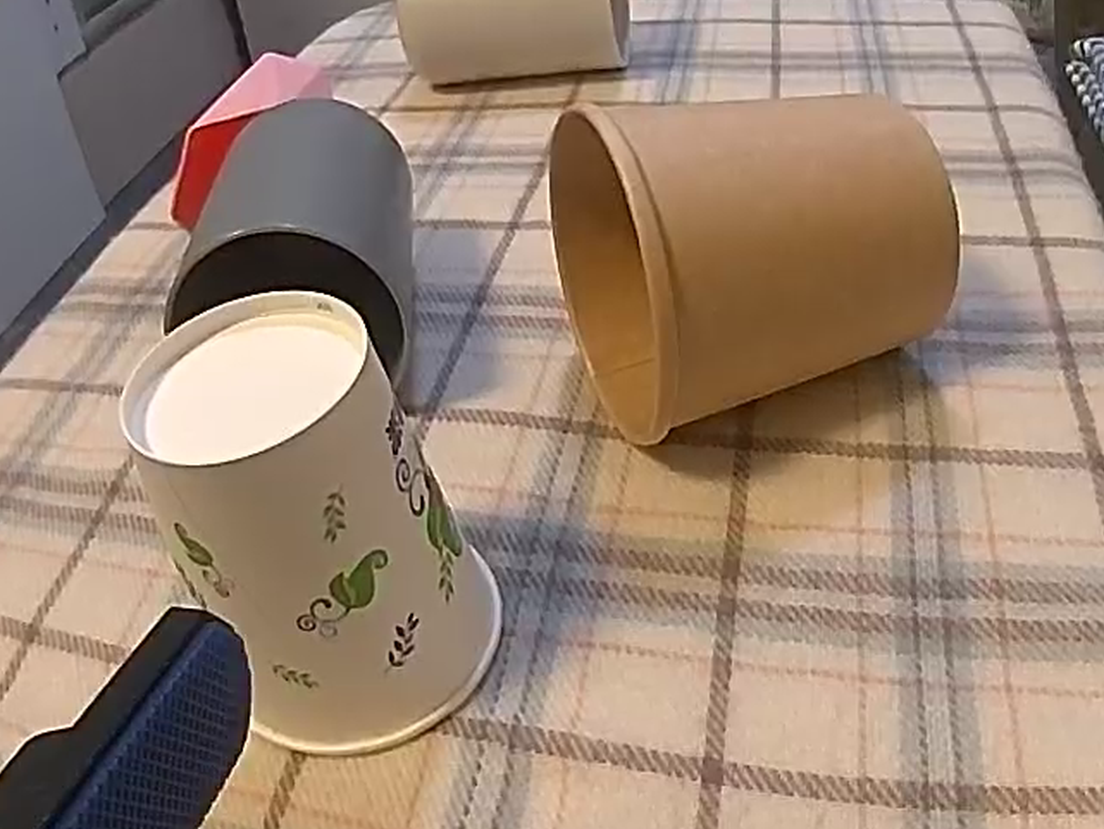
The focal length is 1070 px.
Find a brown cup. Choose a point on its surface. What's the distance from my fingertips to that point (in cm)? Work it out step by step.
Where the fingertips would meet: at (705, 610), depth ≈ 12.9 cm
Brown cup: at (739, 252), depth ≈ 24.4 cm
Forward = object depth − fingertip depth = 24.4 − 12.9 = 11.5 cm
Right of the fingertips ≈ 0.9 cm
Down from the fingertips ≈ -5.1 cm
Straight-line distance = √(forward² + right² + down²) = √(11.5² + 0.9² + (-5.1)²) = 12.6 cm
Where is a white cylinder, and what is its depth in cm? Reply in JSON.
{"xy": [538, 2], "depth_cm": 45.9}
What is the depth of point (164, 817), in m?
0.08
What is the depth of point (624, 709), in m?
0.22
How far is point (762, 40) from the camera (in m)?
0.51
